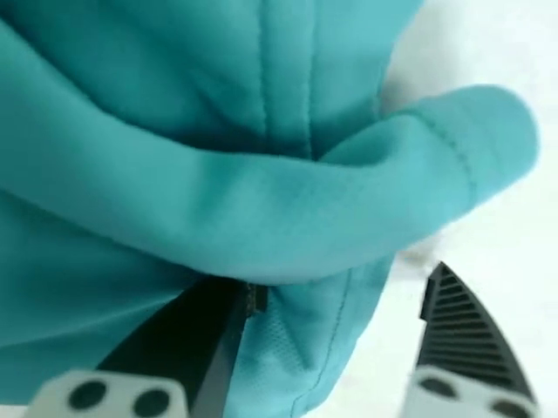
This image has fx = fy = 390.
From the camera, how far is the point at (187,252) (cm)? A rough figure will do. 9
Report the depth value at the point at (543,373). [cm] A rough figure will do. 15
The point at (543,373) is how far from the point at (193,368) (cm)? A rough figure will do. 14
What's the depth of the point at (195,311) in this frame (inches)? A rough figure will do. 4
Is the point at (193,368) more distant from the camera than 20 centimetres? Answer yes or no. no
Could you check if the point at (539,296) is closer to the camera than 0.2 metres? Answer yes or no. yes
